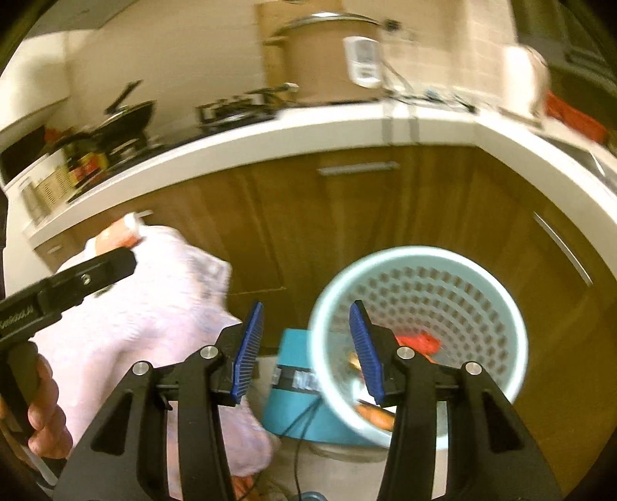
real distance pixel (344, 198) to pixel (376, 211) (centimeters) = 7.6
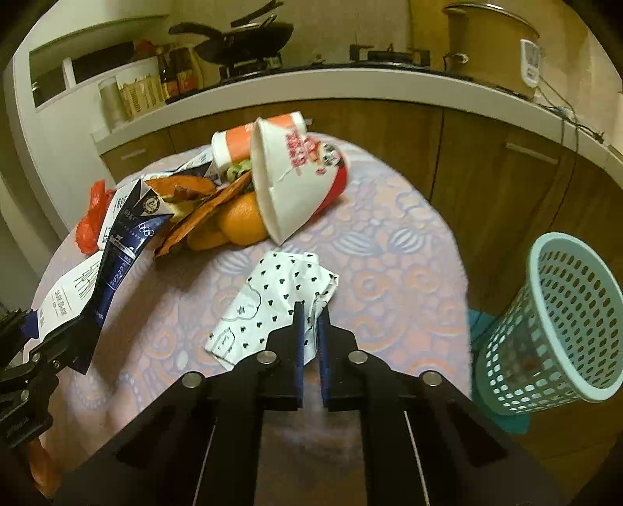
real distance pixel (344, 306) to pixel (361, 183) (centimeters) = 14.5
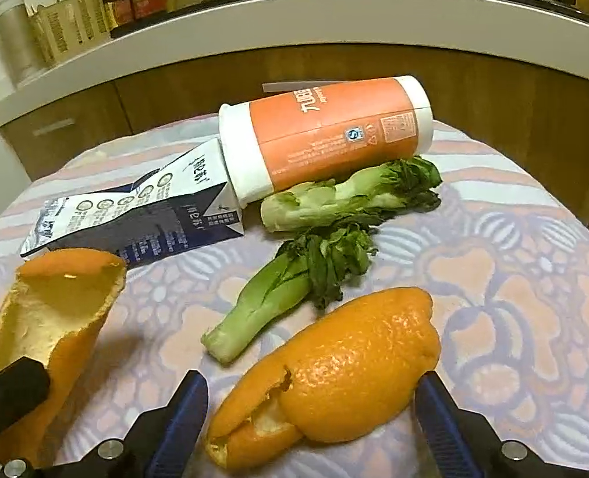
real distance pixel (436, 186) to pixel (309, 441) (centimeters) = 15.3
